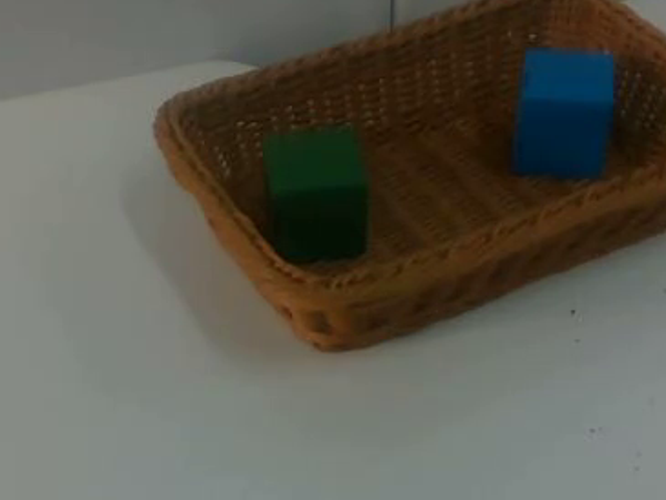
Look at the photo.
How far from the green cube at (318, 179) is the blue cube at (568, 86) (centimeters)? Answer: approx. 15.7 cm
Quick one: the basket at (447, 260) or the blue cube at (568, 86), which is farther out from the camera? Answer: the blue cube
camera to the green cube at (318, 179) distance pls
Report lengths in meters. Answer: approx. 0.568 m
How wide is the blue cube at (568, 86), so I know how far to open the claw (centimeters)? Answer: approx. 5.0 cm
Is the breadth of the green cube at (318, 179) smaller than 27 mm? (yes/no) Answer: no
